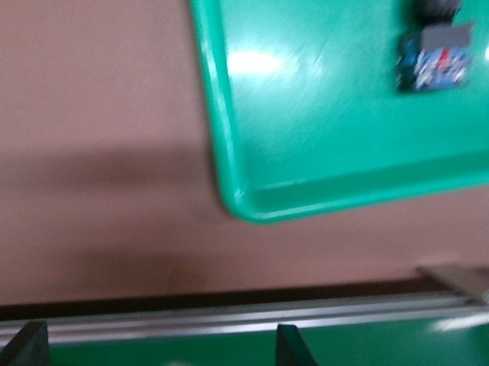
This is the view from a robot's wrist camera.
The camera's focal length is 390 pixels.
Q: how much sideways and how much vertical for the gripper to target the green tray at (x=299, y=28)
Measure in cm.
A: right: 8.8 cm, then up: 16.2 cm
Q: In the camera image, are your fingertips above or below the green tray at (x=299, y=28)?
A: below
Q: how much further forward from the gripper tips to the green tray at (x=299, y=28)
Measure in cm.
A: 12.8 cm
